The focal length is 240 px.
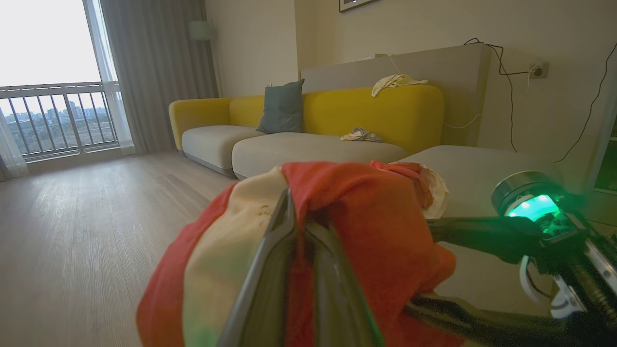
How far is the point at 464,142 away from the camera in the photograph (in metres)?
1.34

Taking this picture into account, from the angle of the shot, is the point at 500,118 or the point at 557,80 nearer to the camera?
the point at 557,80

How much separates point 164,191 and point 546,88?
2421 mm

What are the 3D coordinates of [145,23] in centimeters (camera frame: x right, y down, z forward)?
(-191.3, -172.1, 273.4)

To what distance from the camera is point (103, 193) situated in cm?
171.0

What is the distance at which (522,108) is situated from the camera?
1.26 meters

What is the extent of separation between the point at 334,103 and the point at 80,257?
1583 mm

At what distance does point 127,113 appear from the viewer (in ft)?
9.21

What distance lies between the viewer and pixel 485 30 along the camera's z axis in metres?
1.33

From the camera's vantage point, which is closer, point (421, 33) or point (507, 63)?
point (507, 63)

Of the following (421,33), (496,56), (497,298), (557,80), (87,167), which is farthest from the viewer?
(87,167)

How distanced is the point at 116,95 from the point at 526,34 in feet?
12.64

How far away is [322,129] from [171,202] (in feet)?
3.70

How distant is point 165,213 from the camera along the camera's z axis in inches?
54.18

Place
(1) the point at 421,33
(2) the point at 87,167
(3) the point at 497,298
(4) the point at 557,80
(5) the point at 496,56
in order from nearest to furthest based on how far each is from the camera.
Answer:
(3) the point at 497,298 → (4) the point at 557,80 → (5) the point at 496,56 → (1) the point at 421,33 → (2) the point at 87,167

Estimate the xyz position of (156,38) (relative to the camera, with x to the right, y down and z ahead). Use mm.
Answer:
(-1840, -1582, 2835)

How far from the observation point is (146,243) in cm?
109.2

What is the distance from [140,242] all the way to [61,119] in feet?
8.41

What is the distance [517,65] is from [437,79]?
0.41 meters

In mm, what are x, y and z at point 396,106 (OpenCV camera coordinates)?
(506, -339, 1314)

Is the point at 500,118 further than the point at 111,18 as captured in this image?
No

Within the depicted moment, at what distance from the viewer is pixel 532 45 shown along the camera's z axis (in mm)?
1178

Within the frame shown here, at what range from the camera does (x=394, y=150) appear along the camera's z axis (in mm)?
1219
